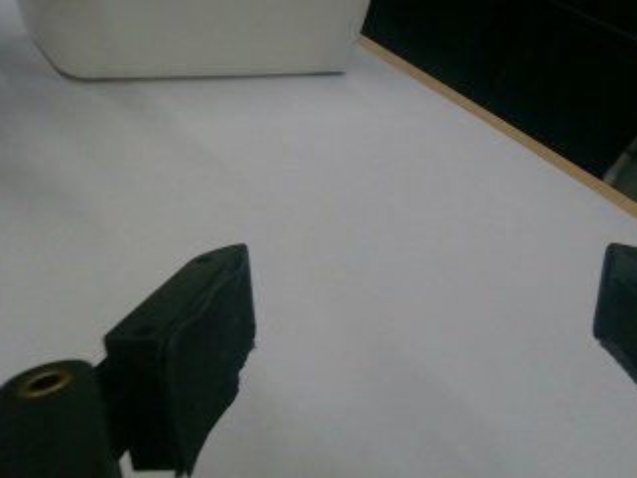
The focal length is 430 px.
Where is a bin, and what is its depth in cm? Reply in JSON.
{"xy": [194, 40], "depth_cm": 32.7}
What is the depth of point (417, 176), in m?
0.34
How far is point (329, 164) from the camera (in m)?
0.32
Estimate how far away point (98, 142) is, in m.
0.25
